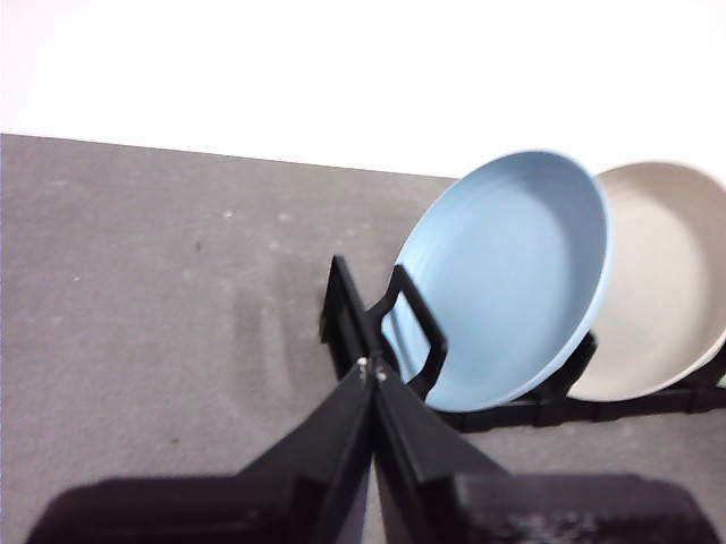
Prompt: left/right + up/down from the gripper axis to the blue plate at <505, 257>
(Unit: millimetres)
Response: 103 right; 56 down

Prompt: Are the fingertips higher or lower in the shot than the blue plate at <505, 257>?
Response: lower

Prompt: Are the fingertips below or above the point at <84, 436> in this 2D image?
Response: above

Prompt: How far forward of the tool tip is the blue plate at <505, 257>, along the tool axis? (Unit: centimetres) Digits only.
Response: 25.9

